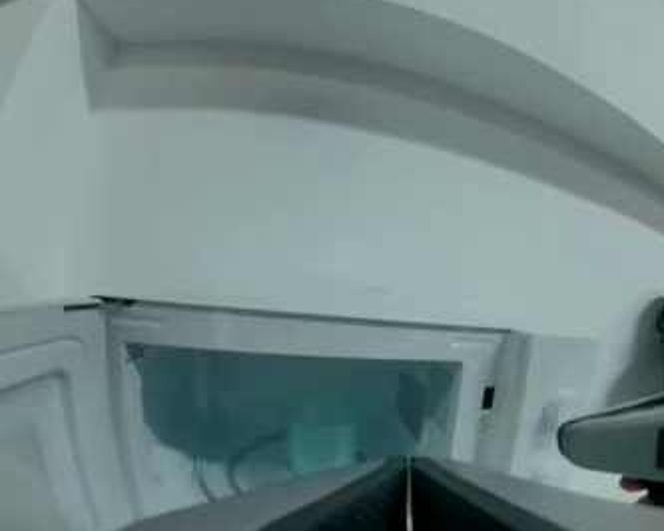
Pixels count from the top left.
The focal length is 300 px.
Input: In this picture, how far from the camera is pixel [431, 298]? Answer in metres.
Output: 0.510 m
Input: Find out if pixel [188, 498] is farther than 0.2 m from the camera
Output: yes
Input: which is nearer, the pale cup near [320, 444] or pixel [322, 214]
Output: the pale cup near [320, 444]
